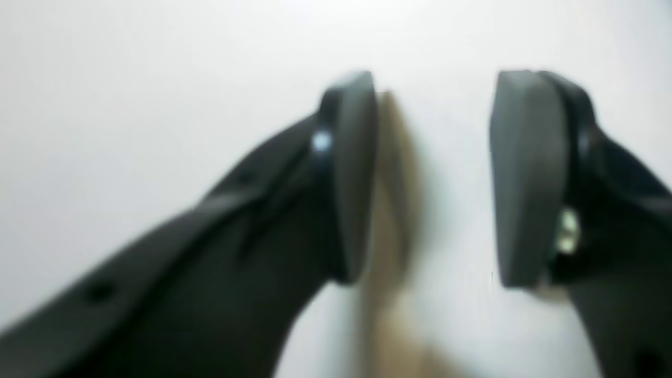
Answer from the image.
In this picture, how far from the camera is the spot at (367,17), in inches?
4.4 inches.
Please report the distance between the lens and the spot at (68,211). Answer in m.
0.136 meters.
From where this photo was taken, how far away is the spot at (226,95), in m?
0.122 meters.
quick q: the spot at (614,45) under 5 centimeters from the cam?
No.
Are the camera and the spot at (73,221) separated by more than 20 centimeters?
No.
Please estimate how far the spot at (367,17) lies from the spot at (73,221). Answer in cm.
8.5 centimeters.
